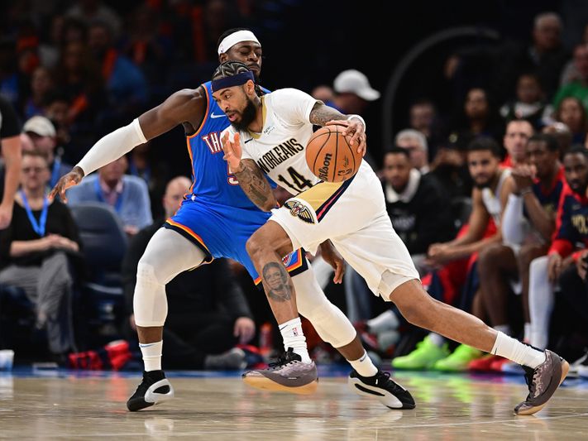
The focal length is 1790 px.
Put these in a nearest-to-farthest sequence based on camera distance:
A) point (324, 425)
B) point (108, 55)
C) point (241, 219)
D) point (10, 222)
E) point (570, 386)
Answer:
point (324, 425), point (241, 219), point (570, 386), point (10, 222), point (108, 55)

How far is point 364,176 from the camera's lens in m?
8.76

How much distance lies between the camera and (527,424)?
7.84 metres

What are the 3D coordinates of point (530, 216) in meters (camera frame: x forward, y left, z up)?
(13.87, -1.84, 0.03)

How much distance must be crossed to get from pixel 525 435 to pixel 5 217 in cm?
676

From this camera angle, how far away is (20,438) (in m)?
6.67

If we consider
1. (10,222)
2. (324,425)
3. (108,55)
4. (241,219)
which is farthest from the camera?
(108,55)

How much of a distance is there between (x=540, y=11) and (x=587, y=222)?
8.30 metres

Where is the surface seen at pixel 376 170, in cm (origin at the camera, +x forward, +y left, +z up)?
(2045, -95, 58)

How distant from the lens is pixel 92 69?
840 inches

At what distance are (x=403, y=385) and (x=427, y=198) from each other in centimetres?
452

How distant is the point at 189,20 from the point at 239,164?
50.8 feet

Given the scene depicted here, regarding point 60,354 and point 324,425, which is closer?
point 324,425

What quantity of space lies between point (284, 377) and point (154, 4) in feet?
59.4

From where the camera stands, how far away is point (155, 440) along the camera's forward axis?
667 centimetres

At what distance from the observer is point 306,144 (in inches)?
347

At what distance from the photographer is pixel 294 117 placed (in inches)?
346

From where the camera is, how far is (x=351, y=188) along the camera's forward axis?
8616 millimetres

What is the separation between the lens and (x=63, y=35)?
77.0 feet

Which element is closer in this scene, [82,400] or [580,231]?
[82,400]

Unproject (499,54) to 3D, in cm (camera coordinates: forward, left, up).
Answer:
(1931, -222, 180)

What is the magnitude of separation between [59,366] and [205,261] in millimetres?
5880
